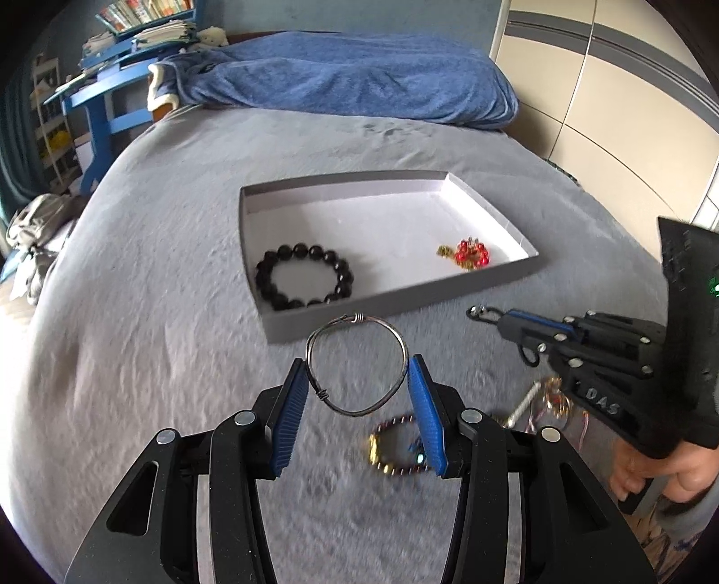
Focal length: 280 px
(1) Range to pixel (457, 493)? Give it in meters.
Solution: 0.136 m.
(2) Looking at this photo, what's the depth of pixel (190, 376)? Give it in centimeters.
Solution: 16.6 cm.
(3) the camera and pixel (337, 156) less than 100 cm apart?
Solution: Yes.
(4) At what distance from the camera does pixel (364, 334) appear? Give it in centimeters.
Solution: 21.1 cm.
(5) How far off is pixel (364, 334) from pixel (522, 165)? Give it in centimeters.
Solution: 76.0 cm.
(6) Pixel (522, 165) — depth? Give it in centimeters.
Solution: 64.1 cm.
